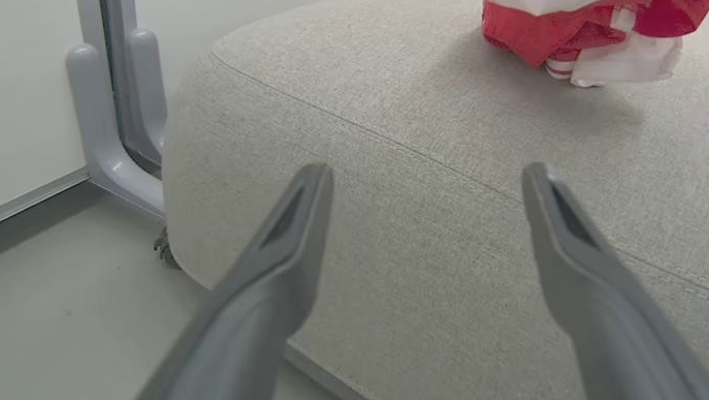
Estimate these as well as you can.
Work out how far the grey seat at pixel (505,221) is from the camera's viewpoint.
Depth: 30.0 cm.

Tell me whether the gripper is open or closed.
Open

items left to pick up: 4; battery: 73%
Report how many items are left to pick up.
There are 4 items left to pick up.

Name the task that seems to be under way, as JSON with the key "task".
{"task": "approaching a red and white item, perhaps to pick it up"}

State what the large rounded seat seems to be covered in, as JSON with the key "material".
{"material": "woven fabric"}

